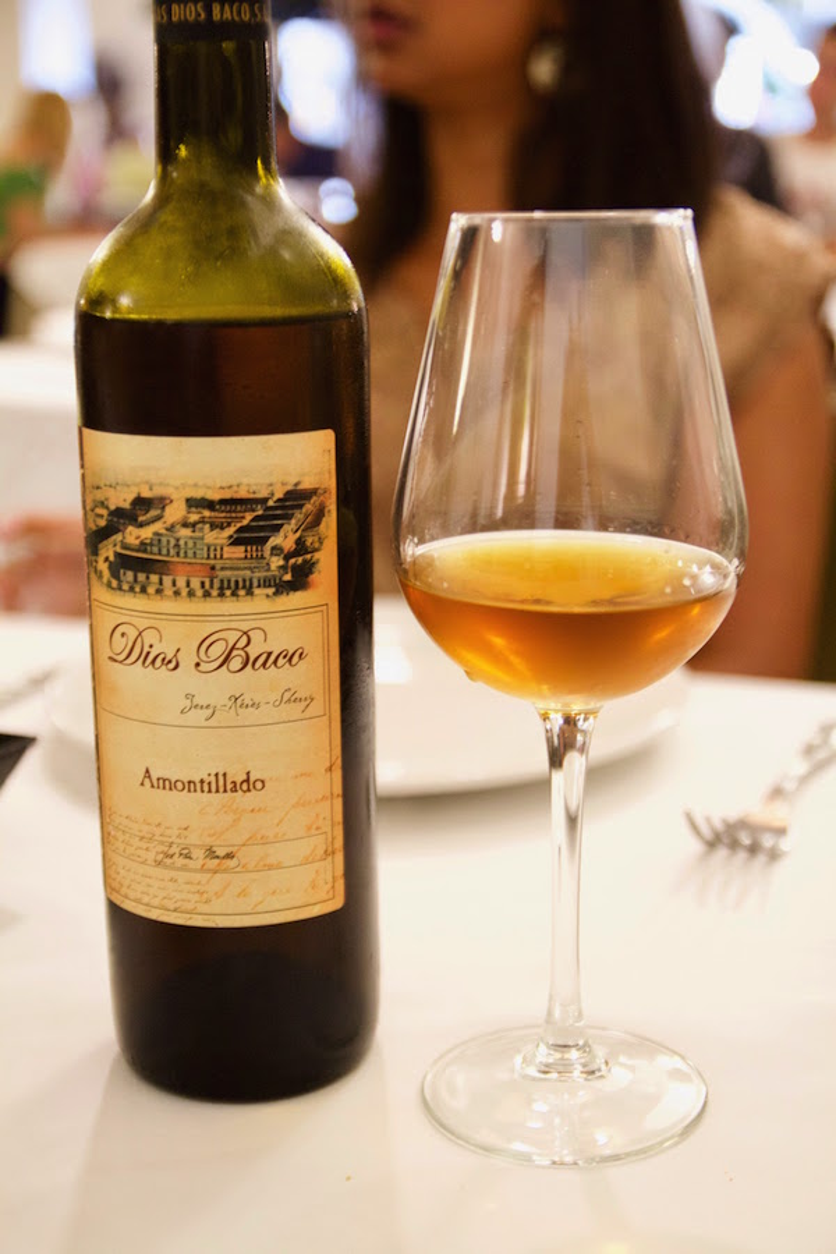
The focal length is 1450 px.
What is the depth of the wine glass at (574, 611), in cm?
56.8
